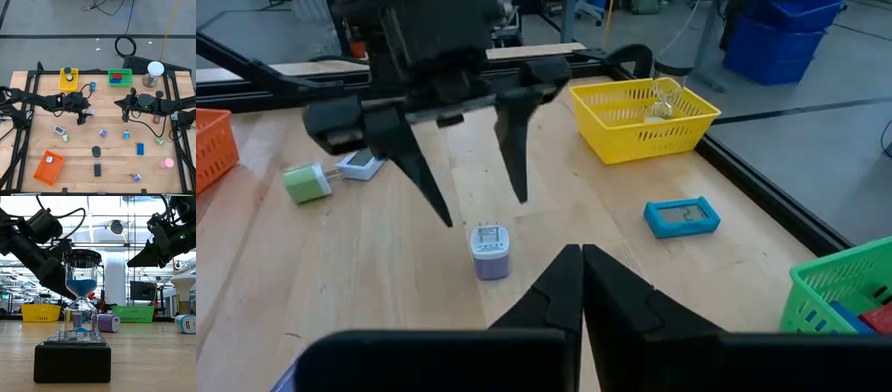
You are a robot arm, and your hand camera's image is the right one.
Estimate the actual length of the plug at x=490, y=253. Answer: End to end, the plug at x=490, y=253 spans about 4.4 cm.
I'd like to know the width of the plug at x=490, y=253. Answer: The span of the plug at x=490, y=253 from edge to edge is 2.8 cm.
